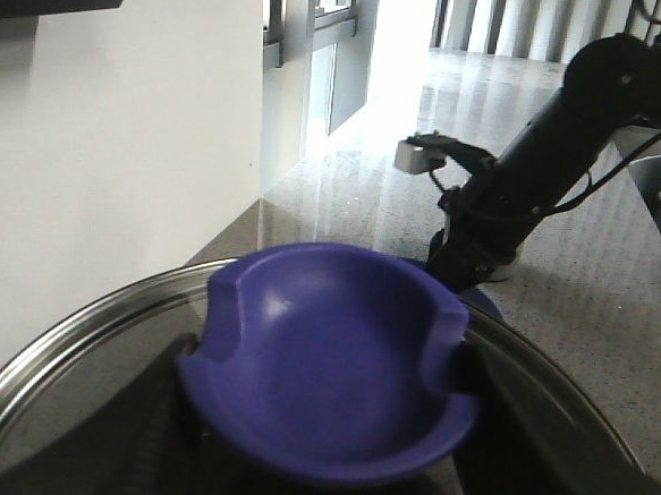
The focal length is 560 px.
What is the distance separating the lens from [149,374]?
9.4cm

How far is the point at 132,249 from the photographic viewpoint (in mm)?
541

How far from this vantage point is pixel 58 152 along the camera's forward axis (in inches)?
16.41

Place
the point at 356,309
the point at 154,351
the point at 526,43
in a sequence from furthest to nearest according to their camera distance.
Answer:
1. the point at 526,43
2. the point at 154,351
3. the point at 356,309

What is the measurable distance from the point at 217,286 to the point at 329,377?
0.031m

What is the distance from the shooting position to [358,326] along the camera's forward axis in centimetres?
12.7

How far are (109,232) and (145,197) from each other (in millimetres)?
57

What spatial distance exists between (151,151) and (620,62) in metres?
0.399

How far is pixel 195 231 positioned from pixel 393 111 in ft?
2.620

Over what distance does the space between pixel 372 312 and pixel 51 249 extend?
0.379 metres

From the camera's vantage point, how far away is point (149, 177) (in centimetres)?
53.8

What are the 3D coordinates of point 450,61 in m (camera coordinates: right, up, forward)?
(0.432, 0.668, 1.982)

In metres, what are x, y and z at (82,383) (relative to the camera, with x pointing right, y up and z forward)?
(-0.068, -0.037, 0.156)

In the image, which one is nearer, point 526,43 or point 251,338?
point 251,338

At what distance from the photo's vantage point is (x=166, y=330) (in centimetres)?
17.8

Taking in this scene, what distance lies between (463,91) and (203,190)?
1139 mm

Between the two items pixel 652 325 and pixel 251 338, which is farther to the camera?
pixel 652 325

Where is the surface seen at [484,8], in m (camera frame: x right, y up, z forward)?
(0.596, 0.925, 2.131)

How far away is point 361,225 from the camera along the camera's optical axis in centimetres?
78.0

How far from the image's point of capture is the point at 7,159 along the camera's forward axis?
37.5cm

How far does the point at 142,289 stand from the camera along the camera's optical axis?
0.182m

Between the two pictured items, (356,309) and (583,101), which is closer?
(356,309)

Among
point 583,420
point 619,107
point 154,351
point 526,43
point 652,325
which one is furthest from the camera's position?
point 526,43
